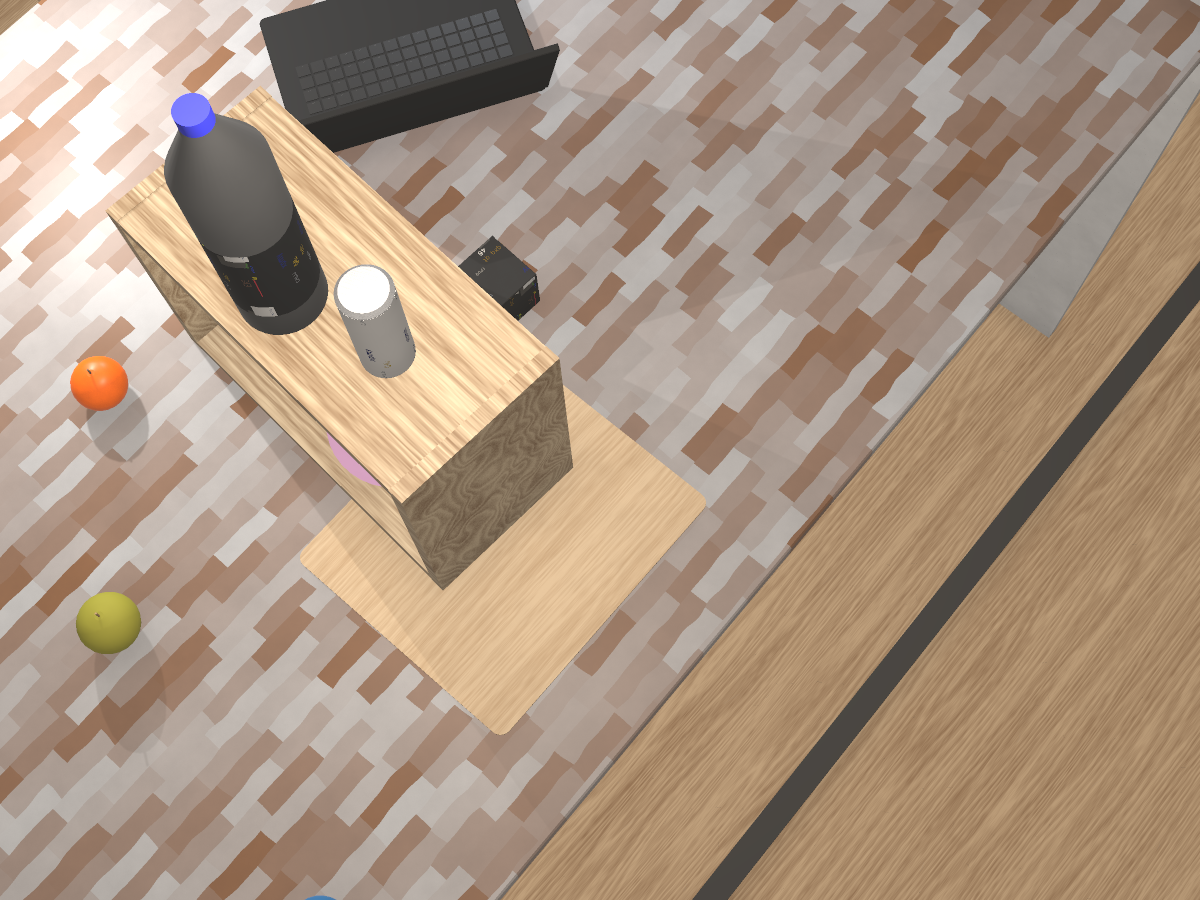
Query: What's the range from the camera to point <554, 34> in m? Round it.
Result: Roughly 1.9 m.
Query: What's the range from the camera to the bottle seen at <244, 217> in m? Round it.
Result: Roughly 1.2 m.
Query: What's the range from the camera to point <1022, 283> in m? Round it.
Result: Roughly 2.6 m.
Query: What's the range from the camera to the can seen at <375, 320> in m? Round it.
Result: Roughly 1.3 m.
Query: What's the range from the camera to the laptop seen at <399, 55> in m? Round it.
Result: Roughly 1.9 m.
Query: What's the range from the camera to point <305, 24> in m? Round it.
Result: Roughly 1.9 m.
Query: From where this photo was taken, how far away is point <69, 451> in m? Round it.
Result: Roughly 1.7 m.
